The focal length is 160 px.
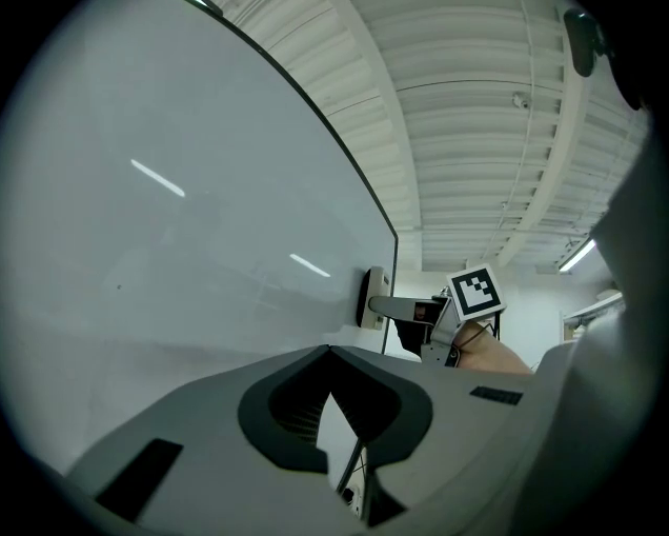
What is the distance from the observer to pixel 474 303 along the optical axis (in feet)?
0.54

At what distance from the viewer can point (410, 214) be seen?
6.634 ft

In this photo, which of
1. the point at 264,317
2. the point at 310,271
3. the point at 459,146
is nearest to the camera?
the point at 264,317

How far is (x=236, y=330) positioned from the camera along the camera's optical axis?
131 mm

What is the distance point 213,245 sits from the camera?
0.12 m

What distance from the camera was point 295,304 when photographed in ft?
0.61

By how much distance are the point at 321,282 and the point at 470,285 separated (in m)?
0.21

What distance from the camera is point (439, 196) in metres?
1.61

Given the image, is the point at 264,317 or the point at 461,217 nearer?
the point at 264,317

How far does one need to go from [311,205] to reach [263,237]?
3.62 inches

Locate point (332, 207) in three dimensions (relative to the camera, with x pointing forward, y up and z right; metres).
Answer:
(0.254, 0.100, -0.003)

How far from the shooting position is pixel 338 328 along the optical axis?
0.830 feet

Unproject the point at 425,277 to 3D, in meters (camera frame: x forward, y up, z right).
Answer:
(3.097, -0.211, 1.910)

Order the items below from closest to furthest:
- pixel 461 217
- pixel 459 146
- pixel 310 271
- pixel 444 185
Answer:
1. pixel 310 271
2. pixel 459 146
3. pixel 444 185
4. pixel 461 217

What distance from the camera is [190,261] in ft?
0.34

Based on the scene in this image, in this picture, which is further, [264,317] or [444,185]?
[444,185]

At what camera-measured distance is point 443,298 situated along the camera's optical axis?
197 mm

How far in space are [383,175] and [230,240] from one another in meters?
1.86

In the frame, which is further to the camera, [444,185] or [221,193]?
[444,185]

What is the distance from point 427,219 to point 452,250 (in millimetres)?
1031

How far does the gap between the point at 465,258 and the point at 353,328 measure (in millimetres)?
3468

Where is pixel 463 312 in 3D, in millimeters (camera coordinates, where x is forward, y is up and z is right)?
(168, -57, 163)

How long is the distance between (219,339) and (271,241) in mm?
111
